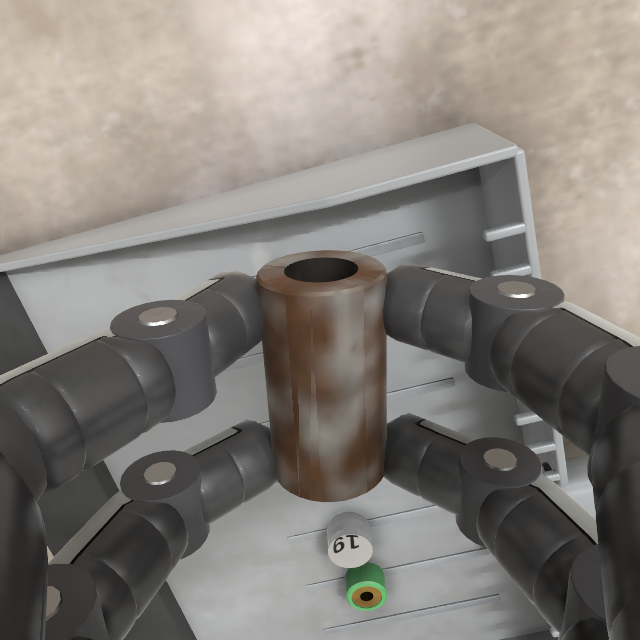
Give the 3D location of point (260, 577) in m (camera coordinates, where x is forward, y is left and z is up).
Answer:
(0.278, 0.027, -0.117)

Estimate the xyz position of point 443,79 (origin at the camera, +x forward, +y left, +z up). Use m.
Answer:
(0.194, -0.039, 0.077)

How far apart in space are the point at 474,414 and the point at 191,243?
12.8 cm

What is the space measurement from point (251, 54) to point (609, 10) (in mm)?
110

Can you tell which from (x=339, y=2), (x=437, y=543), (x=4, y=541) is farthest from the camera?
(x=437, y=543)

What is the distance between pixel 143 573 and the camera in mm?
107

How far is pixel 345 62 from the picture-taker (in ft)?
0.629

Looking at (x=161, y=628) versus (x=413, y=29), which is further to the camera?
(x=161, y=628)

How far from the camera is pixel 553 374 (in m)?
0.089

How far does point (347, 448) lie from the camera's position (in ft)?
0.407

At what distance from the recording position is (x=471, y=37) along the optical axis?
0.620 feet

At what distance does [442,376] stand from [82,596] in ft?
0.540

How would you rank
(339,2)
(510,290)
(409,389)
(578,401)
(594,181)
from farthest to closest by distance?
(409,389) > (594,181) > (339,2) > (510,290) > (578,401)

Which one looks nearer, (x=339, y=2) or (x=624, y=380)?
(x=624, y=380)

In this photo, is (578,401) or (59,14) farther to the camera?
(59,14)

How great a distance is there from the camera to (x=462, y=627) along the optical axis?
11.53 inches

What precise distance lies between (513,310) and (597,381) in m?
0.021

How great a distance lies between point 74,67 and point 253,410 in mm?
135

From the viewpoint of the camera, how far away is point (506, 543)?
110mm

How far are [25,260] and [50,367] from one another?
128 mm

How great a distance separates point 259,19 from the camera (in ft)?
0.612

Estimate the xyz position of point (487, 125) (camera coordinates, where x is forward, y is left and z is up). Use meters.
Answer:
(0.200, -0.055, 0.064)

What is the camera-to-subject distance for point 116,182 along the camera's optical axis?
8.15 inches
